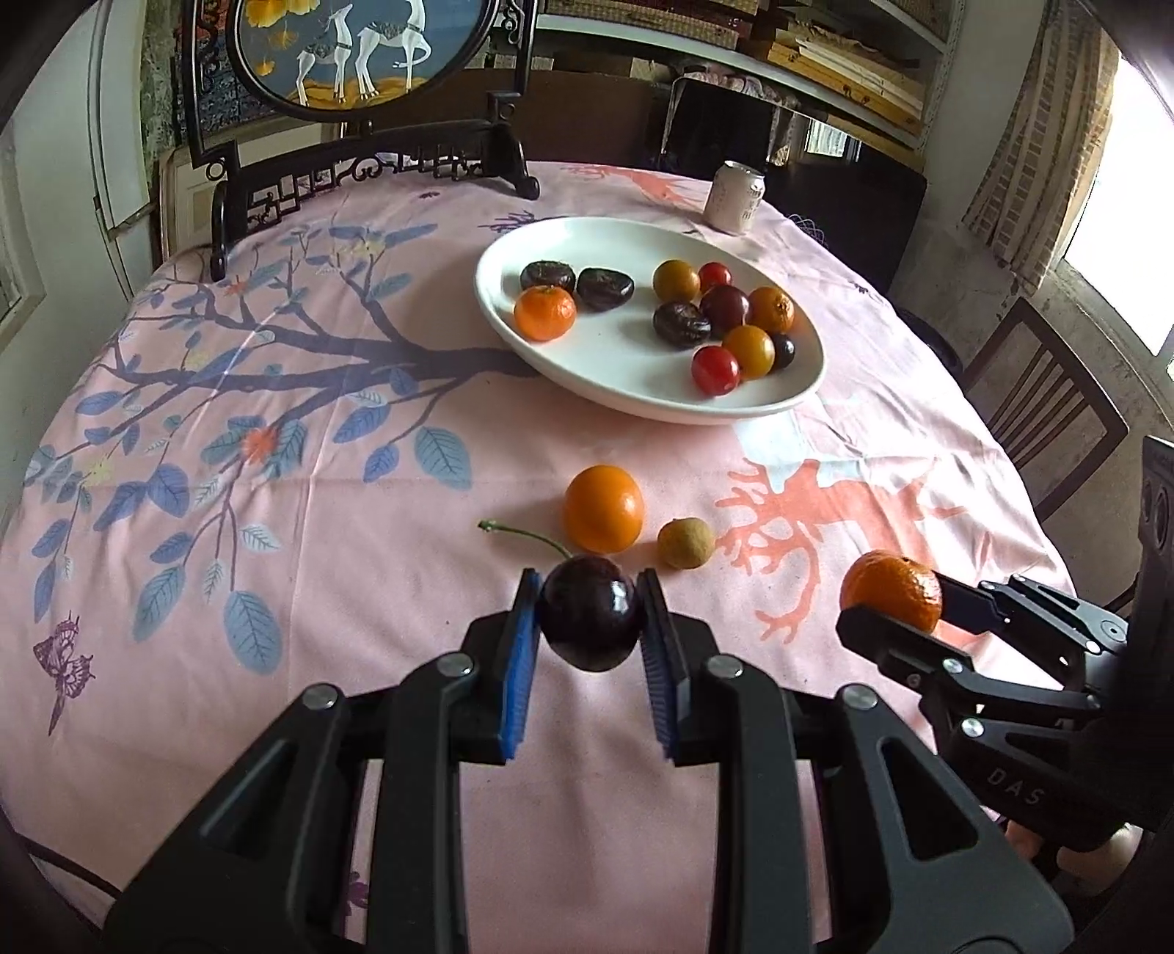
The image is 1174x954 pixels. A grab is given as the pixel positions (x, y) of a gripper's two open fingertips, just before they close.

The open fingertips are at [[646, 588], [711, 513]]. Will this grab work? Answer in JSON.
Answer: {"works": true}

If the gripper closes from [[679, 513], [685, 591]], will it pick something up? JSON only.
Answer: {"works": true}

